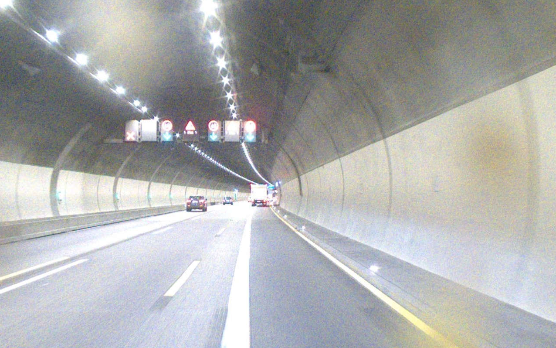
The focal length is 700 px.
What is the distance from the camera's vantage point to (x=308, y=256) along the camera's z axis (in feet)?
60.1

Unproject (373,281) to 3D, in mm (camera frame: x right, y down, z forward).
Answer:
(1787, 1923, 13152)

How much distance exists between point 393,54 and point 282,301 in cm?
688

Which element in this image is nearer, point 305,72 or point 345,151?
point 305,72

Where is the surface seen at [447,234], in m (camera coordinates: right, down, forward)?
(3.26, 1.11, 13.57)

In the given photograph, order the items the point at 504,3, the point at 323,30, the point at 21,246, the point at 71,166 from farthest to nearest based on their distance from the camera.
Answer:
the point at 71,166 > the point at 21,246 > the point at 323,30 > the point at 504,3

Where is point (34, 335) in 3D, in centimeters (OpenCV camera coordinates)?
(-261, 164, 743)

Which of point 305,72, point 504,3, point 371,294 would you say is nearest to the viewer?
point 504,3

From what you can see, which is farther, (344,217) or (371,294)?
(344,217)

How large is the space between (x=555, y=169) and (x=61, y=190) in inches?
1669

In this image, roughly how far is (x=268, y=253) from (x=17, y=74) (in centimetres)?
1638

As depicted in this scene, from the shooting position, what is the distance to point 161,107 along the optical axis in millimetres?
53169

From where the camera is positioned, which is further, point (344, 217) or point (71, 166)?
point (71, 166)

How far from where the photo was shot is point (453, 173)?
13.6 metres

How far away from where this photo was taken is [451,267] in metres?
12.8

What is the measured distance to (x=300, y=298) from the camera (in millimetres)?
10595

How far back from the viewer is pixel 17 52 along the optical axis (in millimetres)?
27794

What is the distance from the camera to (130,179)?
71883 millimetres

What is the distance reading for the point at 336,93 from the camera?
23.1m

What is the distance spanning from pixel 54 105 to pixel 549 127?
31889mm

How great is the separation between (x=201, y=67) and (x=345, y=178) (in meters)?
12.1

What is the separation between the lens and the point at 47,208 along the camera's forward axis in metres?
43.8

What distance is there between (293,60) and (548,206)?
16.2 m
